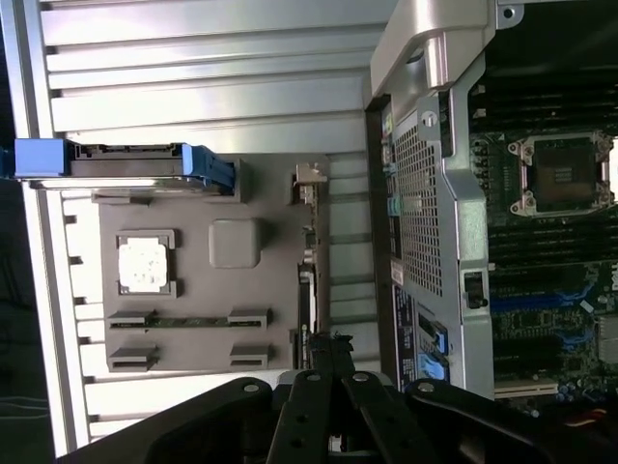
- Say whether the spot at pixel (144, 357) sits closer to the lens than the gpu at pixel (309, 193) does.
- no
- Let me know the depth of the spot at pixel (29, 449). Reply in plain English.
- The spot at pixel (29, 449) appears at a camera distance of 49.8 inches.
- Okay, the spot at pixel (385, 208) versus the spot at pixel (465, 236): which one's closer to the camera? Reply in plain English.
- The nearer to the camera, of the spot at pixel (385, 208) and the spot at pixel (465, 236), is the spot at pixel (465, 236).
- Give me the depth of the spot at pixel (401, 168). Reply in plain English.
- The spot at pixel (401, 168) is at a depth of 11.8 inches.
- From the camera, how far is the spot at pixel (378, 224)? Reply in plain English.
- From the look of it, the spot at pixel (378, 224) is 13.9 inches from the camera.
- The spot at pixel (563, 344) — depth? Reply in plain English.
- Relative to the camera, the spot at pixel (563, 344) sits at a depth of 14.0 inches.
- If you measured straight from the gpu at pixel (309, 193) to the spot at pixel (144, 357) with a ruler, what would you get? Reply in plain English.
- The vector from the gpu at pixel (309, 193) to the spot at pixel (144, 357) has a length of 8.4 inches.
